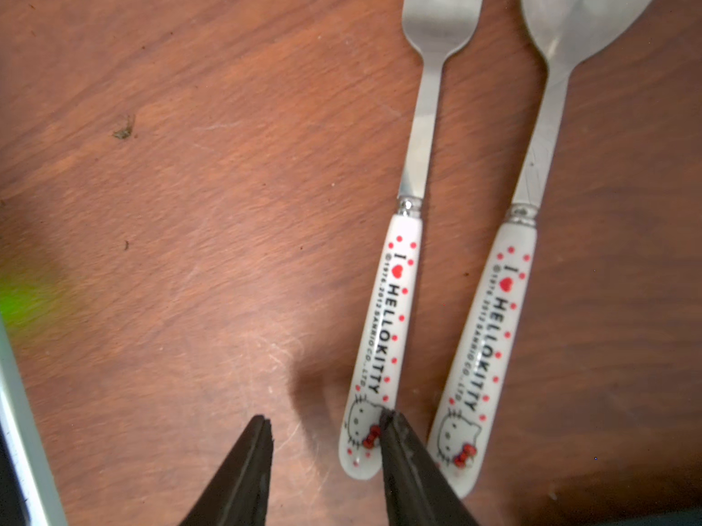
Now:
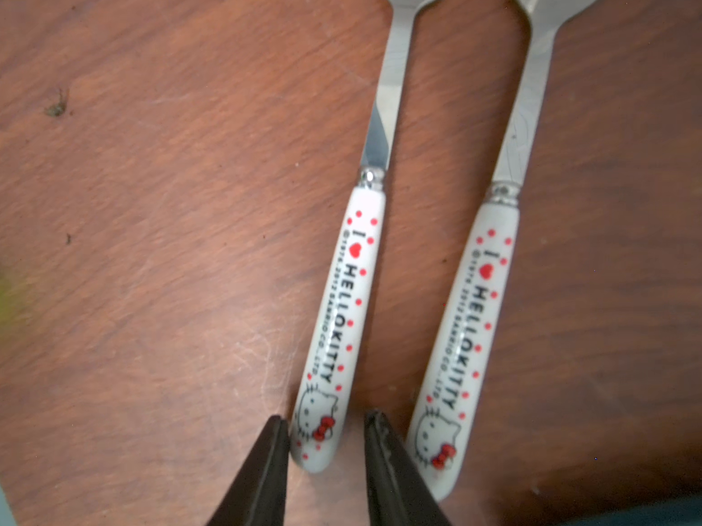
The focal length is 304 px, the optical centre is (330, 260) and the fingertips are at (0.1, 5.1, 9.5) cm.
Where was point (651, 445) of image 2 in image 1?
[665, 457]
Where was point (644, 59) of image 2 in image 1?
[653, 97]
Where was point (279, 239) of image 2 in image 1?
[314, 251]
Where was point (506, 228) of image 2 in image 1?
[524, 246]
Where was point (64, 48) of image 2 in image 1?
[133, 81]
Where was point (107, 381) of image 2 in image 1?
[153, 375]
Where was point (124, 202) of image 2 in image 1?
[177, 214]
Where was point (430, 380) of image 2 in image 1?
[452, 384]
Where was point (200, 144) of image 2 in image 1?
[247, 165]
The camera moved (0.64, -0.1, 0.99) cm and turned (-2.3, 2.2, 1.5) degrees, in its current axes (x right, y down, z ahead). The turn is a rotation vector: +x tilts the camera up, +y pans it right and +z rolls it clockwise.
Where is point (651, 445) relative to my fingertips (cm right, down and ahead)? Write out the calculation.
Same point in image 1: (665, 457)
Lens distortion: small, but non-square pixels can throw off triangulation
Estimated depth ≈ 8.7 cm
Right of the camera ≈ 9.2 cm
Down from the camera ≈ 5.0 cm
Offset = (right, down, depth) - fingertips = (9.2, 5.0, 8.7) - (0.1, 5.1, 9.5) = (9.1, -0.1, -0.8) cm
Is that point where the fingertips would close? no
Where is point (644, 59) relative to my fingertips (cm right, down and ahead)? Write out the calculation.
Same point in image 1: (653, 97)
Lens distortion: small
With the camera's turn undone = (653, 97) rotated by (2.3, -2.2, -1.5) degrees = (632, 79)
Parallax in y = 79 - 59 = 20 px
Pixels from centre = 79 - 260 = -181 px
Depth = (focal length × move down - pixels from centre × move ahead) / parallax = (304 × (-0.1) - (-181) × 0.99) / 20 = (-30.4 - (-179.19)) / 20 = 148.79 / 20 = 7.4 cm
Right of the camera ≈ 7.7 cm
Down from the camera ≈ -4.6 cm
Offset = (right, down, depth) - fingertips = (7.7, -4.6, 7.4) - (0.1, 5.1, 9.5) = (7.6, -9.7, -2.1) cm
Is that point where the fingertips would close? no
